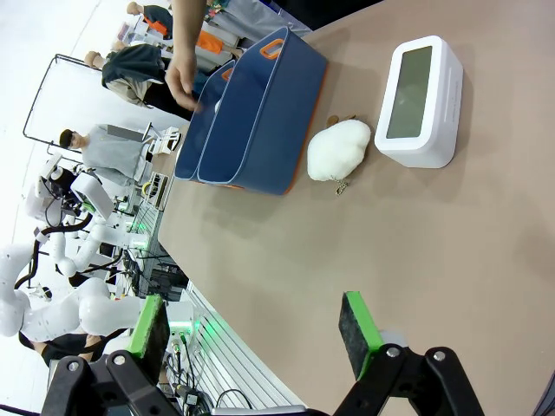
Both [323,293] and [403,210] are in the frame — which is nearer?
[403,210]

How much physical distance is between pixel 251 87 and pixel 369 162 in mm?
363

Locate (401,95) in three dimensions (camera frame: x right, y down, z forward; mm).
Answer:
(124, -120, 286)

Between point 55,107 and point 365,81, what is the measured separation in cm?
365.7

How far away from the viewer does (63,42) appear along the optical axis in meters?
2.537

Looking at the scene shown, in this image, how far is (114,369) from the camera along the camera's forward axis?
0.274 feet

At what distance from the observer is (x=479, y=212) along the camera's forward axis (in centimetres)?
23.8

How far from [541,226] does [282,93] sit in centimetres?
38.0

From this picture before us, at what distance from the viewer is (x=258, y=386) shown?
657 millimetres

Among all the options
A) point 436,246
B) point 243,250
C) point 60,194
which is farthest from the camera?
point 60,194

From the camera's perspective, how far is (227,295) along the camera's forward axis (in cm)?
57.4

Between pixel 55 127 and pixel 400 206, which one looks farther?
pixel 55 127

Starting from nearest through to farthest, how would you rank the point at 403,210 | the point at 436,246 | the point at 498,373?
the point at 498,373 < the point at 436,246 < the point at 403,210

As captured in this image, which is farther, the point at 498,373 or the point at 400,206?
the point at 400,206

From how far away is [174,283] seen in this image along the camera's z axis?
8.694ft

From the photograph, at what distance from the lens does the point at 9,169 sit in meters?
2.609

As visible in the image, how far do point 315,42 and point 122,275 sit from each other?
2842 millimetres

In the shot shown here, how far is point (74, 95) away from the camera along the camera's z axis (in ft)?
9.237

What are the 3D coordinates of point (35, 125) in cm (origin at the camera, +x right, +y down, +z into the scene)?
(-274.2, -100.5, 268.2)

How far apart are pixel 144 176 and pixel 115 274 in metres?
1.111

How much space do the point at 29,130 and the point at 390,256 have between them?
3.887m

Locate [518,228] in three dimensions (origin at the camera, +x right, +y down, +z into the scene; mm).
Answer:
(195, 11, 203)

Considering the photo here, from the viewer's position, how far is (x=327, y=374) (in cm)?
33.0
